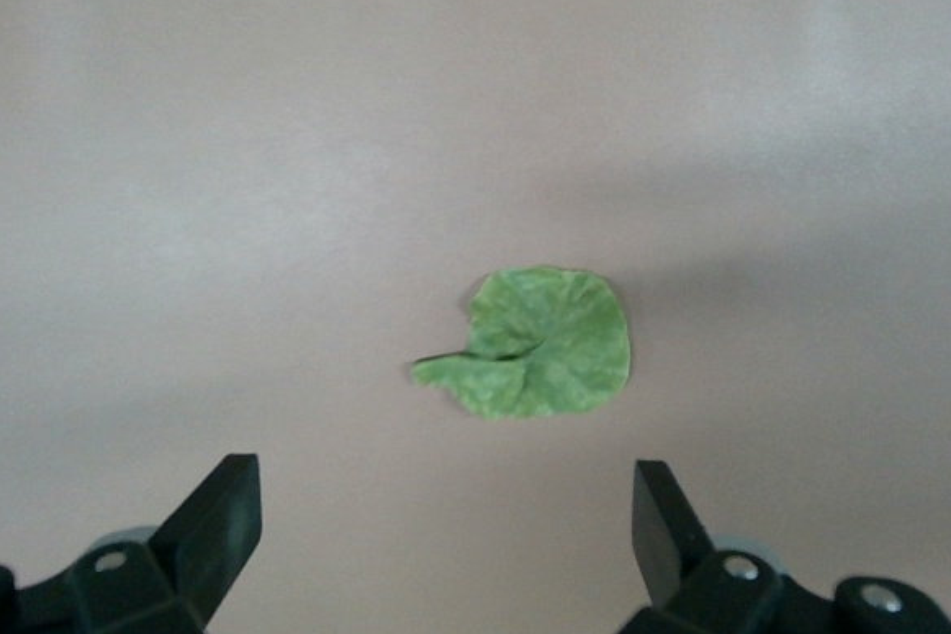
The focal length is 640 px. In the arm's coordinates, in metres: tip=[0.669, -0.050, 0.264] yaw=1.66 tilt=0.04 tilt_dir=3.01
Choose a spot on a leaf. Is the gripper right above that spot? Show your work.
Leaf: pixel (531, 364)
Going straight down, the gripper lands at: (470, 324)
Gap right in the image ≈ 0.041 m
Gap up in the image ≈ -0.028 m
Image right, in the arm's axes = (cos(yaw), sin(yaw)) = (cos(1.66), sin(1.66)) = (-0.089, 0.996)
Image up, in the arm's axes = (-sin(yaw), cos(yaw)) = (-0.996, -0.089)
Move = gap right × image right + gap up × image up = 0.041 × (-0.089, 0.996) + (-0.028) × (-0.996, -0.089) = (0.024, 0.043) m
Target = tip + move = (0.669, -0.050) + (0.024, 0.043) = (0.693, -0.007) m
Distance to move = √(0.024² + 0.043²) = 0.049 m
Lined up (within 0.02 m)? 0.049 ≥ 0.02, so no
